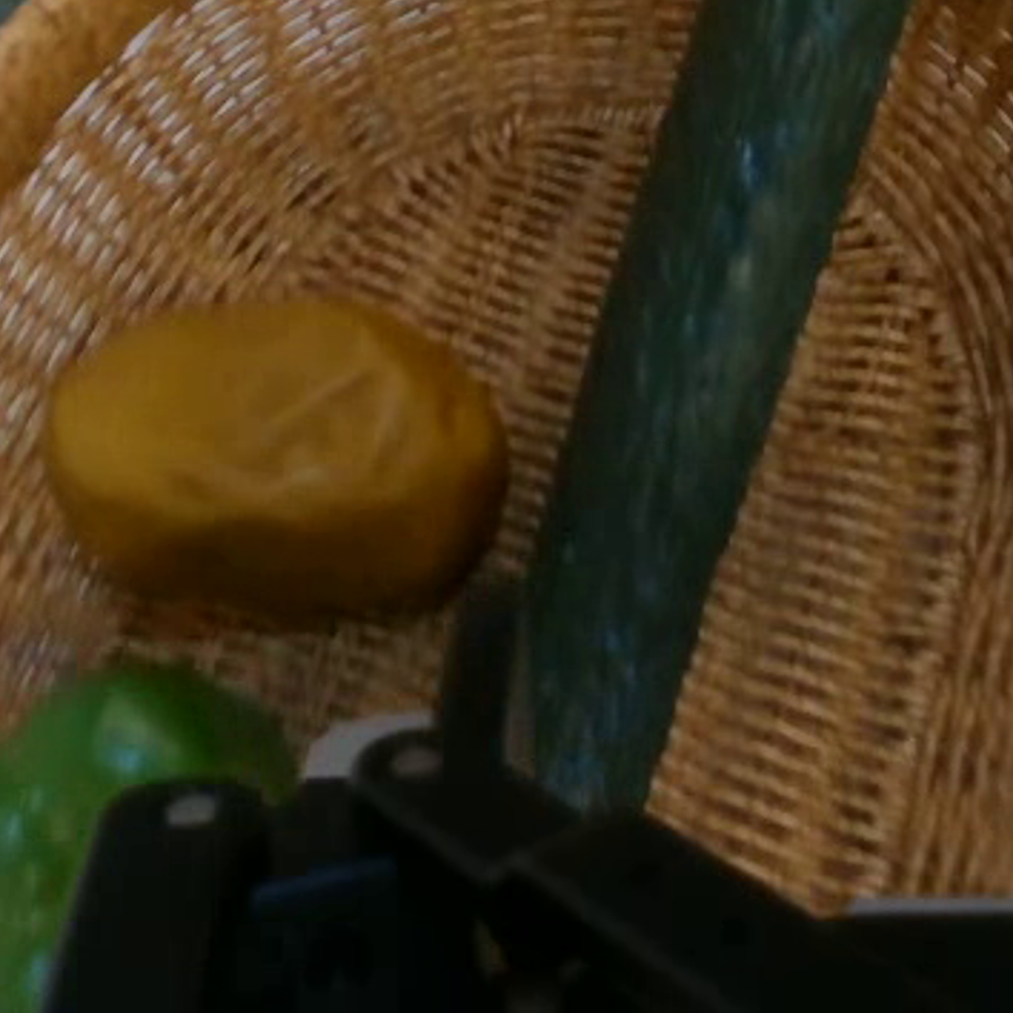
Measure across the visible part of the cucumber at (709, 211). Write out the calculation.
Actual span ≈ 3.8 cm
Edges: (640, 189), (828, 251)
Span in the image = √((828 − 640)² + (251 − 189)²) = 198 px
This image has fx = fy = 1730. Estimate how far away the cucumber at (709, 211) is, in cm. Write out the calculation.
Depth = focal length × actual span ÷ span in the image = 1730 × 3.8 ÷ 198 = 33.2 cm
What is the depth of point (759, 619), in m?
0.35
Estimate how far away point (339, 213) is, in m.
0.41
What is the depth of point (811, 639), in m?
0.34
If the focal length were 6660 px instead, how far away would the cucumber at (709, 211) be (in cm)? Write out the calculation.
Depth = focal length × actual span ÷ span in the image = 6660 × 3.8 ÷ 198 = 127.8 cm
